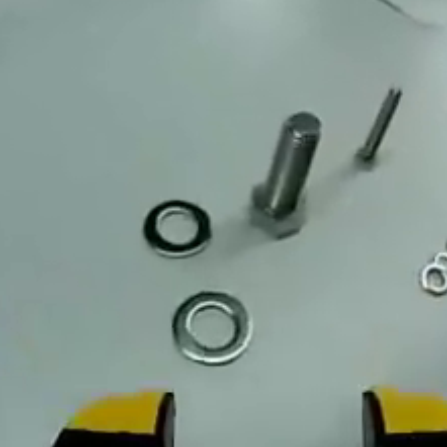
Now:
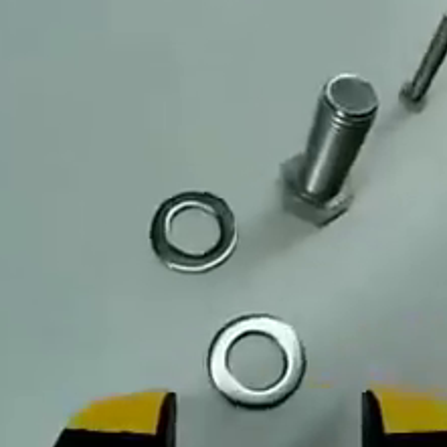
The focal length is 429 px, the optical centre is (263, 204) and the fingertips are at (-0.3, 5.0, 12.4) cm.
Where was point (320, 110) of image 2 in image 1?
[282, 137]
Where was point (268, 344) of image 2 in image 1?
[225, 317]
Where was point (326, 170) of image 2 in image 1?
[285, 187]
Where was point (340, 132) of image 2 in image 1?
[296, 152]
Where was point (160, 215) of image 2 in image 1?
[152, 215]
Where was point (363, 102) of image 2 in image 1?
[313, 127]
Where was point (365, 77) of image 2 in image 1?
[317, 115]
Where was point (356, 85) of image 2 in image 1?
[310, 118]
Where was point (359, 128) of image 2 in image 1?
[308, 147]
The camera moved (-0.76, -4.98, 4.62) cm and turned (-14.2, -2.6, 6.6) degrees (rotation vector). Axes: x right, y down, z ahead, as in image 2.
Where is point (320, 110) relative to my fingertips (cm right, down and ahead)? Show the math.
Same point in image 1: (282, 137)
Lens distortion: small
Without the rotation = (282, 137) rotated by (14.2, 2.6, -6.6) degrees = (289, 18)
Parallax in y = 18 − 110 = -92 px
Pixels from centre = 18 − 204 = -186 px
Depth = (focal length × move down − pixels from centre × move ahead) ÷ parallax = (429 × (-4.98) − (-186) × 4.62) ÷ (-92) = (-2136.42 − (-859.32)) ÷ (-92) = -1277.1 ÷ (-92) = 13.9 cm
Right of the camera = (x − centre x) × depth ÷ focal length = (320 − 263) × 13.9 ÷ 429 = 1.8 cm
Down from the camera = (y − centre y) × depth ÷ focal length = (110 − 204) × 13.9 ÷ 429 = -3.0 cm
From the fingertips = (right, down, depth) − fingertips = (1.8, -3.0, 13.9) − (-0.3, 5.0, 12.4) = (2.1, -8.0, 1.5) cm
Between the fingers? no
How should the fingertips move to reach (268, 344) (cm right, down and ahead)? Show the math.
Same point in image 1: (225, 317)
Lens distortion: small
Without the rotation = (225, 317) rotated by (14.2, 2.6, -6.6) degrees = (252, 211)
Parallax in y = 211 − 344 = -133 px
Pixels from centre = 211 − 204 = 7 px
Depth = (focal length × move down − pixels from centre × move ahead) ÷ parallax = (429 × (-4.98) − 7 × 4.62) ÷ (-133) = (-2136.42 − 32.34) ÷ (-133) = -2168.76 ÷ (-133) = 16.3 cm
Right of the camera ≈ 0.2 cm
Down from the camera ≈ 5.5 cm
From the fingertips = (right, down, depth) − fingertips = (0.2, 5.5, 16.3) − (-0.3, 5.0, 12.4) = (0.5, 0.5, 3.9) cm
Between the fingers? no
